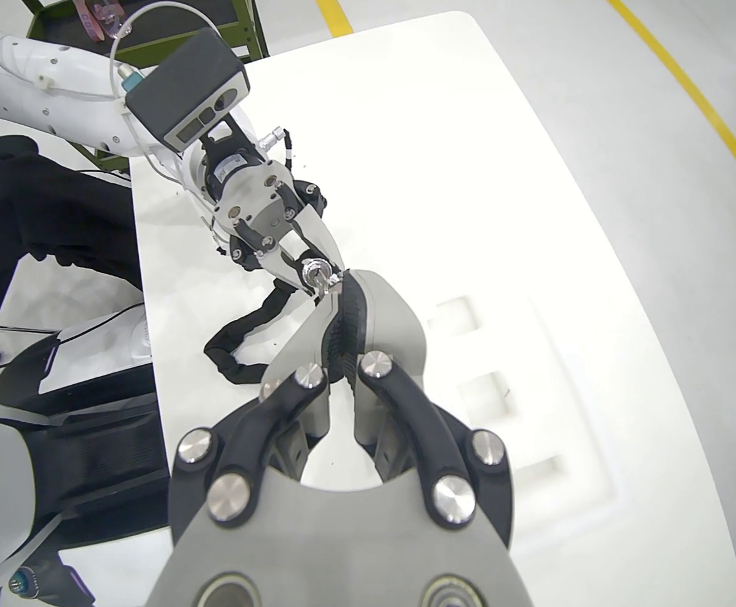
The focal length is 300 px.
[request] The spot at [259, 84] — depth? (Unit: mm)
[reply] approximately 444 millimetres
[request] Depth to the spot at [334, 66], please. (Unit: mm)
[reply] approximately 452 millimetres
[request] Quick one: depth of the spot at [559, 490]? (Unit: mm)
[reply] approximately 293 millimetres
